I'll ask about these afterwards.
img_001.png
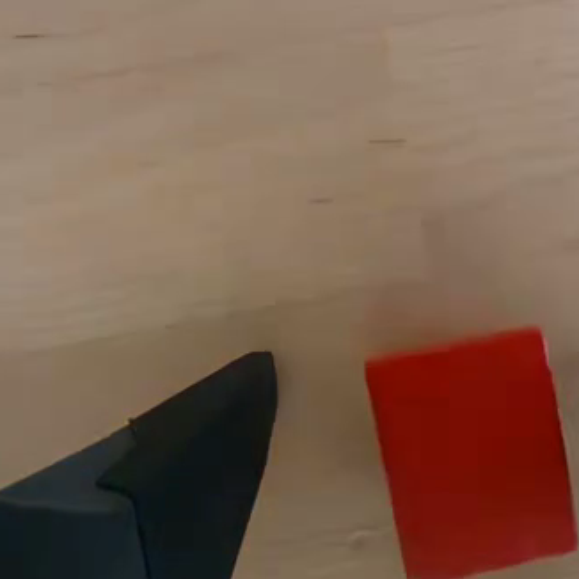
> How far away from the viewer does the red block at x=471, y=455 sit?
About 85 millimeters.
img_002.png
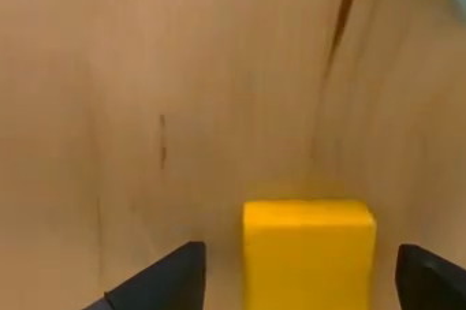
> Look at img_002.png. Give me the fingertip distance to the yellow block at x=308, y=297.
Distance is 11 millimeters.
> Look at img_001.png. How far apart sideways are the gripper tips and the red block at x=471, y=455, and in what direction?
My estimate is 5 millimeters right.
